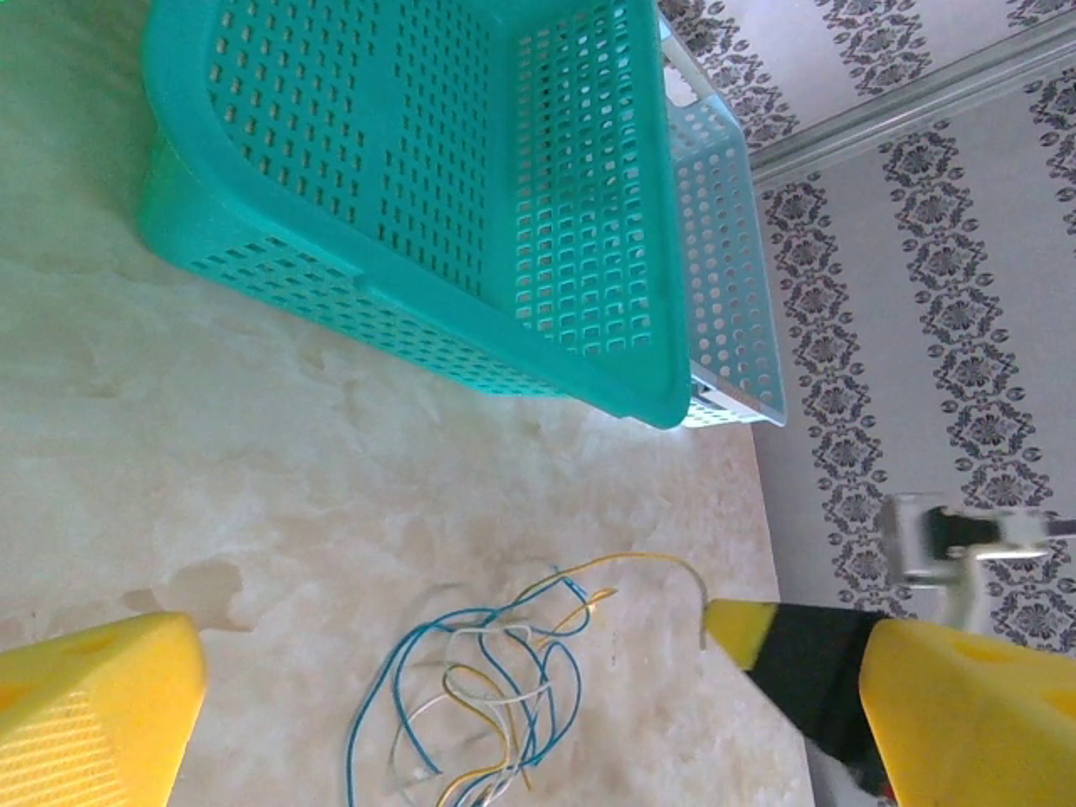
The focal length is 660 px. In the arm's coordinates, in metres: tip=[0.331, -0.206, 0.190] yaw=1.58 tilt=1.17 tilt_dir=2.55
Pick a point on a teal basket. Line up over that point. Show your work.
Teal basket: at (434, 177)
Spot straight below the gripper: (53, 668)
Gap right in the image ~ 0.116 m
Gap up in the image ~ 0.260 m
Image right, in the arm's axes = (cos(yaw), sin(yaw)) = (cos(1.58), sin(1.58)) = (-0.009, 1.000)
Image up, in the arm's axes = (-sin(yaw), cos(yaw)) = (-1.000, -0.009)
Move = gap right * image right + gap up * image up = 0.116 * (-0.009, 1.000) + 0.260 * (-1.000, -0.009) = (-0.261, 0.114) m
New position = tip + move = (0.331, -0.206) + (-0.261, 0.114) = (0.070, -0.092) m
Length of the move = sqrt((-0.261)**2 + 0.114**2) = 0.285 m
Lined up before the move (within 0.02 m)? 0.285 >= 0.02, so no
